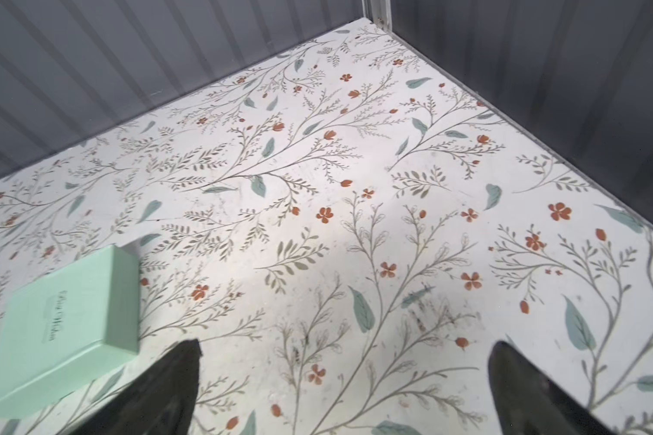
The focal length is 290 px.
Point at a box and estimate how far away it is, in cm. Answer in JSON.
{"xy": [69, 334], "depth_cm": 21.6}
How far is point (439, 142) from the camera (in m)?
0.305
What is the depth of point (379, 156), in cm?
31.0
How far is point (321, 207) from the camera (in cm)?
28.6
